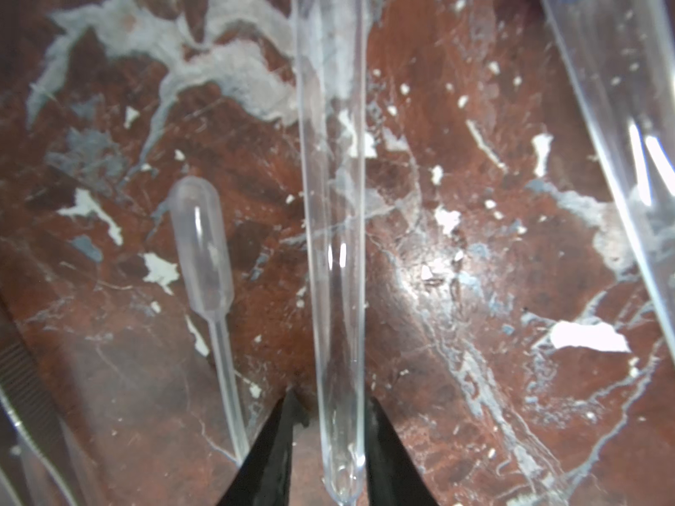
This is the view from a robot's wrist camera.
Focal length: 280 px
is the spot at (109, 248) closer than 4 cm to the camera nope
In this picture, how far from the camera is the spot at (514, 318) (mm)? It's 90 mm away.
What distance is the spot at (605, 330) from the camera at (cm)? Maybe 9.3 cm.
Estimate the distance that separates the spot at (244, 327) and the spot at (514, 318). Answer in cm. About 8.3 cm.
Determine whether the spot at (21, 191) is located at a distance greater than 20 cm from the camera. nope
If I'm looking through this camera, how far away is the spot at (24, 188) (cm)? 7.2 cm, roughly.
